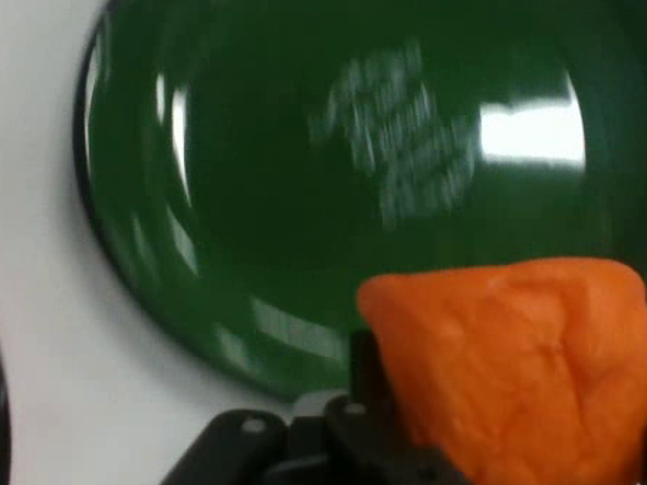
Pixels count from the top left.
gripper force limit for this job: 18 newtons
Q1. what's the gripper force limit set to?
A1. 18 newtons

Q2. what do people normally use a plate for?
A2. serving or eating food

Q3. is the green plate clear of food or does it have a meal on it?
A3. clear of food

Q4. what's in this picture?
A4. a blurry close-up of a shiny dark green plate on a white surface, with a soft-looking wrinkled orange object and black gripper parts in front of it.

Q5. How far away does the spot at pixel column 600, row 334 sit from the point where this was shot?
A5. Somewhere near 14.4 cm.

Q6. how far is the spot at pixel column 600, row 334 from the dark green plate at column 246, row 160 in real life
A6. approx 20.8 cm

